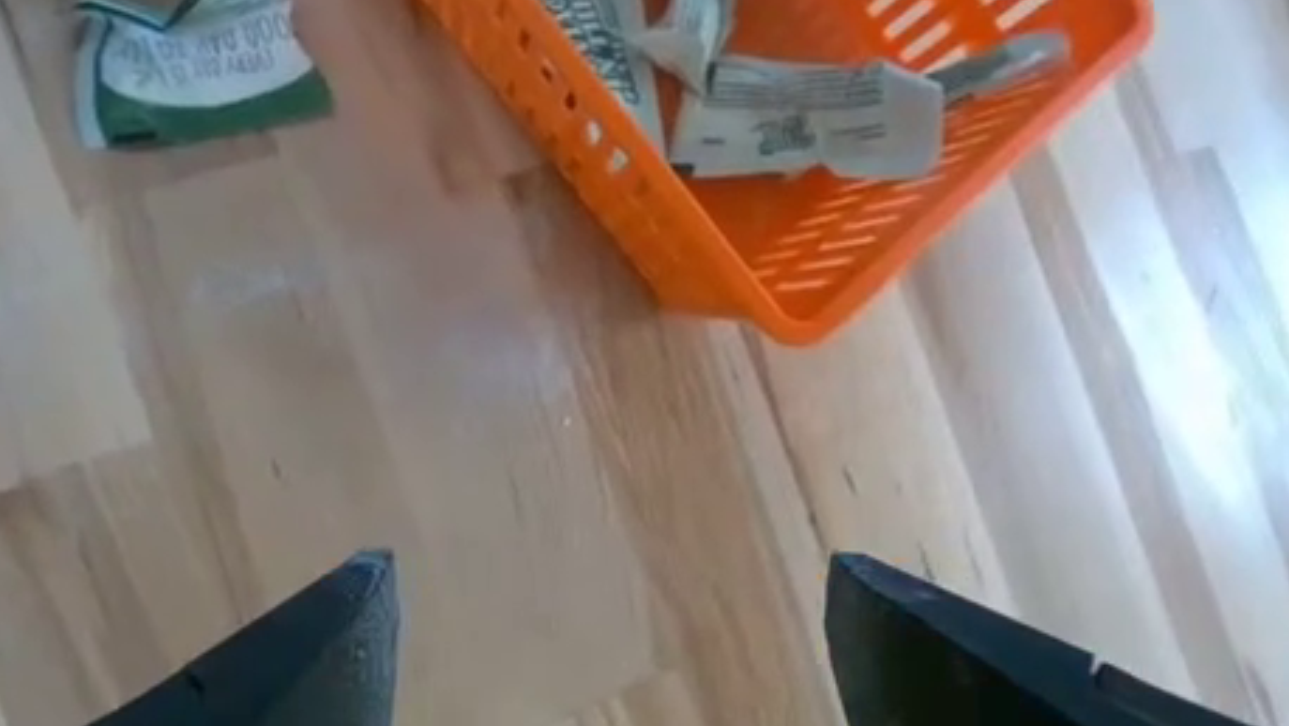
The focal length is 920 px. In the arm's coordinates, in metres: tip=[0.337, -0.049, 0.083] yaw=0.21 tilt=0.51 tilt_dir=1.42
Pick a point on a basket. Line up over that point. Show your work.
Basket: at (826, 249)
Spot straight below the gripper: (499, 562)
Gap right in the image ≈ 0.063 m
Gap up in the image ≈ 0.064 m
Image right, in the arm's axes = (cos(yaw), sin(yaw)) = (cos(0.21), sin(0.21)) = (0.978, 0.208)
Image up, in the arm's axes = (-sin(yaw), cos(yaw)) = (-0.208, 0.978)
Move = gap right · image right + gap up · image up = 0.063 · (0.978, 0.208) + 0.064 · (-0.208, 0.978) = (0.048, 0.076) m
New position = tip + move = (0.337, -0.049) + (0.048, 0.076) = (0.385, 0.027) m
Distance to move = √(0.048² + 0.076²) = 0.090 m
Lined up before the move (within 0.02 m)? 0.090 ≥ 0.02, so no
